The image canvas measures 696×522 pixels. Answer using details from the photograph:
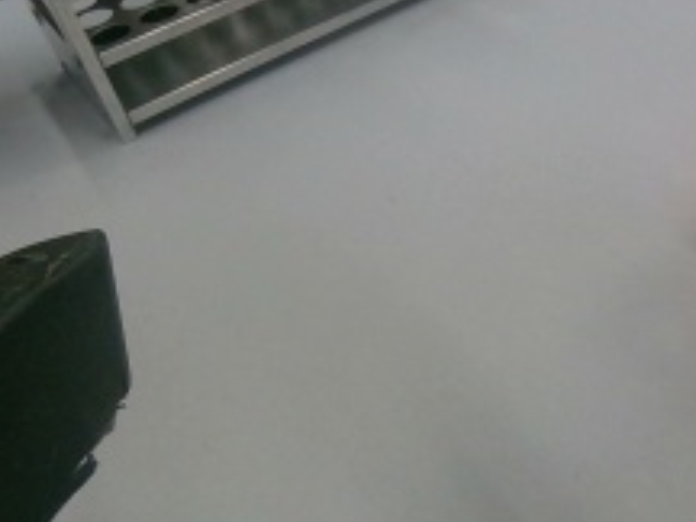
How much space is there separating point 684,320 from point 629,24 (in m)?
0.187

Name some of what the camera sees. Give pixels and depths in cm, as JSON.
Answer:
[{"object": "tabletop", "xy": [462, 223], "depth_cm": 25.2}]

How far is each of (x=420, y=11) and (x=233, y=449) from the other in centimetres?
26.5

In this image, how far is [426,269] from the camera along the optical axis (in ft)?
0.786

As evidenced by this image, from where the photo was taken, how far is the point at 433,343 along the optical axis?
0.217 meters

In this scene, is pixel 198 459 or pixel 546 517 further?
pixel 198 459

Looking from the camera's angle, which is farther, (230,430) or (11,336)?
(230,430)

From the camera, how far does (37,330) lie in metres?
0.074

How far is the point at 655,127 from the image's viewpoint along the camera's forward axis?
0.269m

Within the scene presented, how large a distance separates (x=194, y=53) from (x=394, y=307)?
17.9 cm

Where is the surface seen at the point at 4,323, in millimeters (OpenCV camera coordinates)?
(-32, 6, 70)

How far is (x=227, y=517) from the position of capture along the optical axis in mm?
190

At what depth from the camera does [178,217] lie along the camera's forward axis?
28.8cm

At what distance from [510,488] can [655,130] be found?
16.3cm

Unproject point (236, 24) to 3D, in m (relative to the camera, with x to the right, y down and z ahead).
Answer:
(-0.052, -0.114, 0.343)

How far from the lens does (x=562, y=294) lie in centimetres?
21.9

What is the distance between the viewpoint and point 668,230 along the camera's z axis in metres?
0.228

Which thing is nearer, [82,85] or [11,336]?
[11,336]
